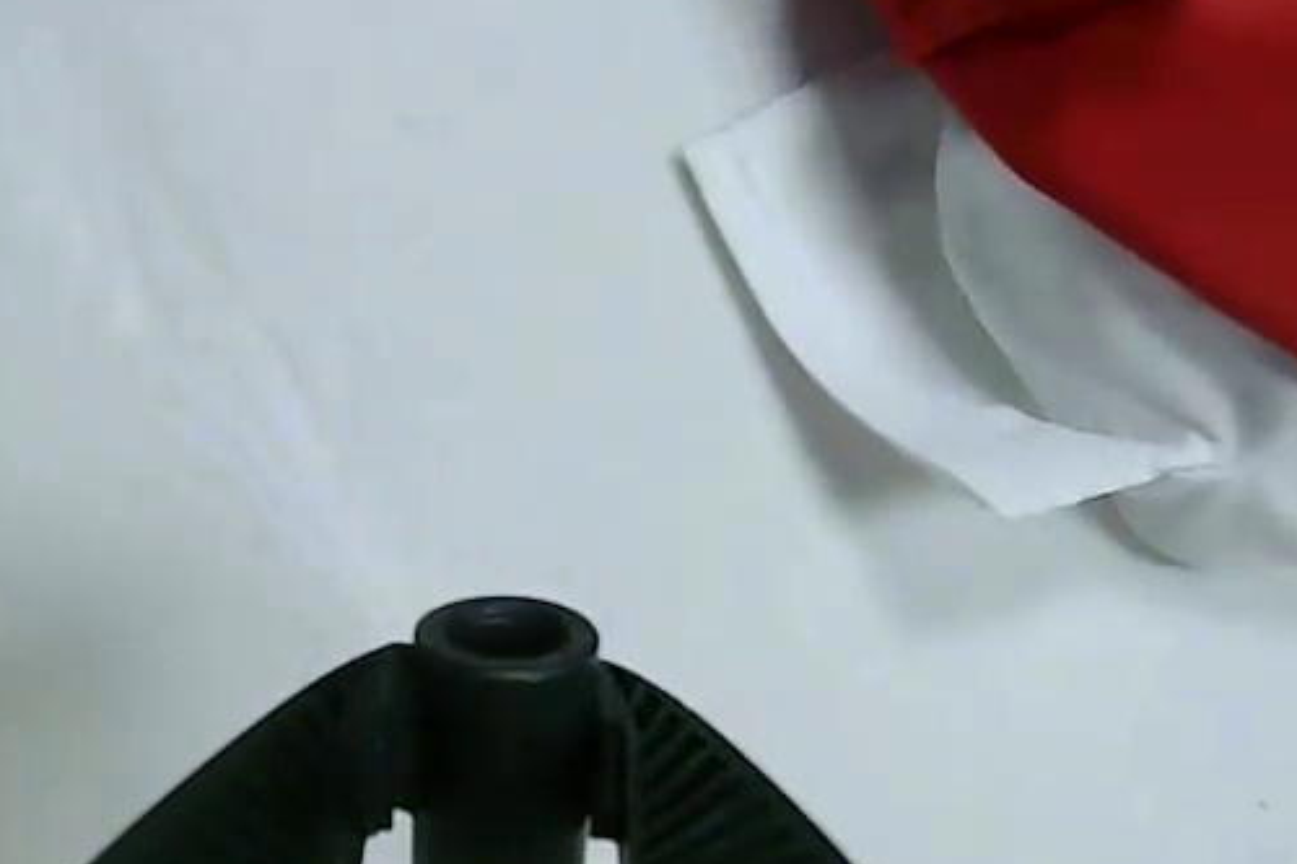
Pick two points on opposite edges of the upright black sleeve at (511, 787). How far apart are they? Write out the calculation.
True size ≈ 1.9 cm
Edge pixels: (421, 787), (595, 787)
Size in the image = 595 − 421 = 174 px
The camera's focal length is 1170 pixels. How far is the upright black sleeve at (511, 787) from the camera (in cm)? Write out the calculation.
Distance from the camera = focal length × true size / size in the image = 1170 × 1.9 / 174 = 12.8 cm
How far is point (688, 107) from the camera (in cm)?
26.5
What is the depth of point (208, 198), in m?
0.260
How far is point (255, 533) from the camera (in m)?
0.257
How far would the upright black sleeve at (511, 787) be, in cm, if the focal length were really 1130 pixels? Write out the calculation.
Distance from the camera = focal length × true size / size in the image = 1130 × 1.9 / 174 = 12.3 cm
